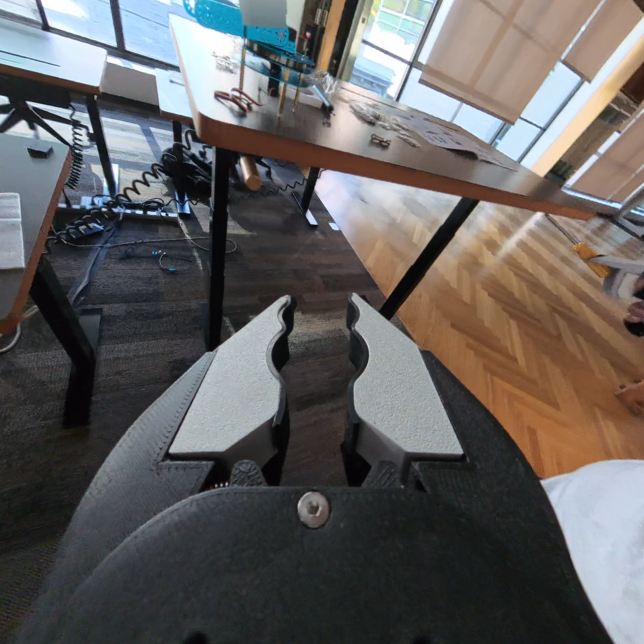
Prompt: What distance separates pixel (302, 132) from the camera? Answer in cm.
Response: 43.1

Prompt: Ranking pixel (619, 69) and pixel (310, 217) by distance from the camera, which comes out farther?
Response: pixel (619, 69)

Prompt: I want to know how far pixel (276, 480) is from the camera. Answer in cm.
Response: 102.2

